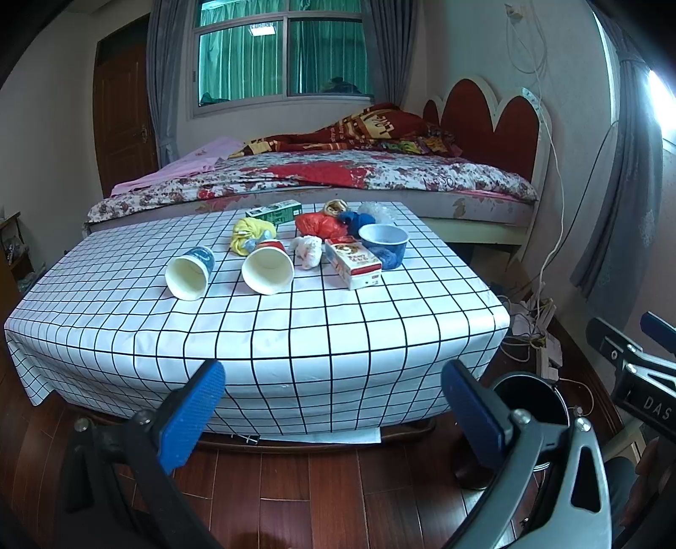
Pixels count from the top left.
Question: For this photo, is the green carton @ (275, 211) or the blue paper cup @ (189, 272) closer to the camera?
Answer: blue paper cup

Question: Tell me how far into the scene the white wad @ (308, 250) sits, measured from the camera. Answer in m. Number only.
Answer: 0.407

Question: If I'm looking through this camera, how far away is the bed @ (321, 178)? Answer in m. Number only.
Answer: 0.759

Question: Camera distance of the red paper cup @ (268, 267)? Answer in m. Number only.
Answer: 0.358

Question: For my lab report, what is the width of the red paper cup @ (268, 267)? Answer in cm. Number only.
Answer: 7.3

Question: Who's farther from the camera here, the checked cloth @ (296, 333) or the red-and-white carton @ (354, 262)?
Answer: red-and-white carton

